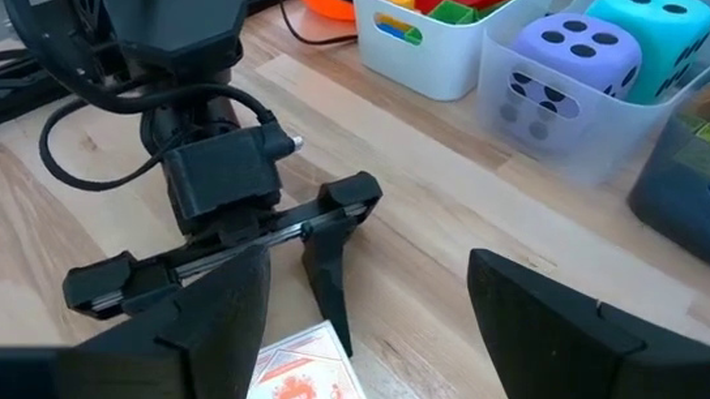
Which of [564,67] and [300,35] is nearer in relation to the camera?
[564,67]

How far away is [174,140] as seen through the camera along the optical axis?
0.236m

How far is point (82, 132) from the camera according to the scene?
384mm

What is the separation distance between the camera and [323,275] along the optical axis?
0.253m

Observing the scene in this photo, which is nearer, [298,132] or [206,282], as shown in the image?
[206,282]

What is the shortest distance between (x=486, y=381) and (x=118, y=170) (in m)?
0.323

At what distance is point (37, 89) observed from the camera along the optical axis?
0.400m

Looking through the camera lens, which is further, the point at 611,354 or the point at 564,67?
the point at 564,67

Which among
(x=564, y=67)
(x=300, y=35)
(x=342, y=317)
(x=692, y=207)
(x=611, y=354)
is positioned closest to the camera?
(x=611, y=354)

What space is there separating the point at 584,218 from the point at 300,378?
23.1 centimetres

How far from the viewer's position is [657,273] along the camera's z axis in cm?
28.9

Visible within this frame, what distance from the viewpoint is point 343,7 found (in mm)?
484

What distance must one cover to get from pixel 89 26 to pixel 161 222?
5.58 inches

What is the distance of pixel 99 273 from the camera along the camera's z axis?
0.691 ft

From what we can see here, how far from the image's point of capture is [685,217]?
28.6 cm

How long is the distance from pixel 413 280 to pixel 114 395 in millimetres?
253

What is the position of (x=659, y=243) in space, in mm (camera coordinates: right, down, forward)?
(211, 30, 305)

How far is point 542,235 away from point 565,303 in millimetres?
252

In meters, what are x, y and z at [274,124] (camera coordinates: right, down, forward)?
(-0.041, -0.039, 0.215)

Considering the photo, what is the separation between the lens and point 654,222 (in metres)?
0.307

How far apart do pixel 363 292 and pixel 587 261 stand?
154mm

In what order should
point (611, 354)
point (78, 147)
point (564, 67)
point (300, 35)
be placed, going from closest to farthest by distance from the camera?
point (611, 354)
point (564, 67)
point (78, 147)
point (300, 35)

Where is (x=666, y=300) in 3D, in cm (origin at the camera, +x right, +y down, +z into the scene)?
(19.5, 6.3, 27.7)
